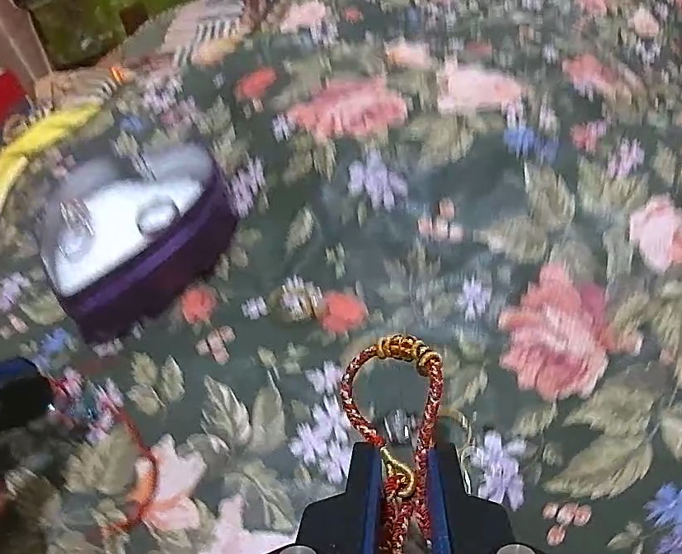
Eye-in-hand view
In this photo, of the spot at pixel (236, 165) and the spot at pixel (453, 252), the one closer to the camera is the spot at pixel (453, 252).
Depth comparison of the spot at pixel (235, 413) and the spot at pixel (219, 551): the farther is the spot at pixel (235, 413).
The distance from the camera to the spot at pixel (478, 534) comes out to 3.1 inches.
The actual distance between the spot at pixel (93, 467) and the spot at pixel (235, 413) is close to 2.5 inches.
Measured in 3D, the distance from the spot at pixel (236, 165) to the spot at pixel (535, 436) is 8.0 inches.
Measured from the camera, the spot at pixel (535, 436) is 6.2 inches away.
